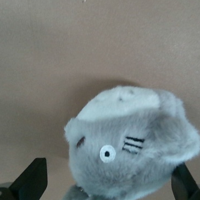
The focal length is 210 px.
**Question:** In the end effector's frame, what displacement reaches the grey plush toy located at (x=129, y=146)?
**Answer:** 1.5 cm right / 3.0 cm up / 2.9 cm back

